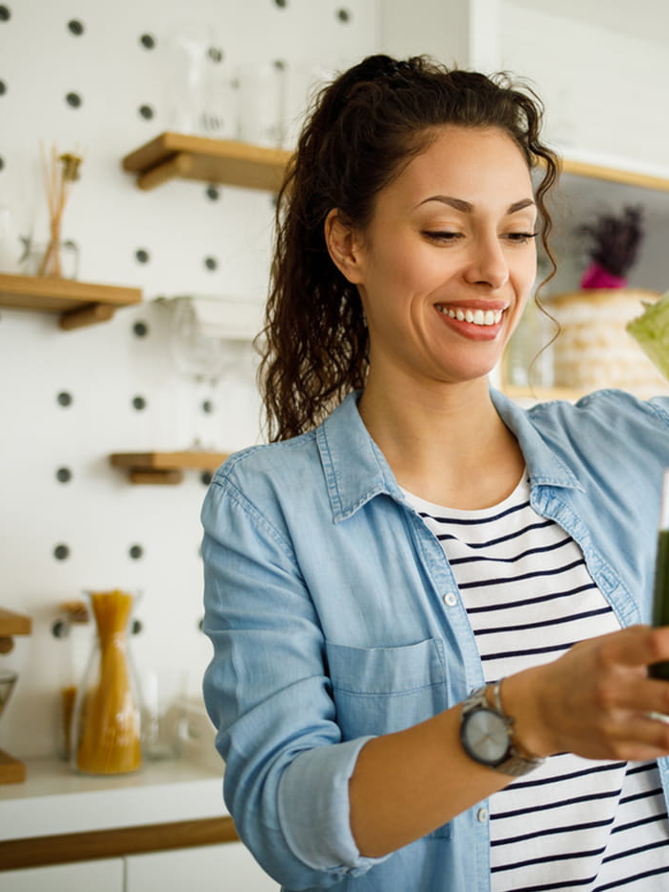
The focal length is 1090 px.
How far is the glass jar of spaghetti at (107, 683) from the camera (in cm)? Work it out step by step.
Edges: (107, 591), (107, 776)
Physical size ≈ 32.3 cm
Apparent size = 776 - 591 = 185 px
Distance from the camera = focal length × physical size / apparent size = 1090 × 32.3 / 185 = 190.3 cm
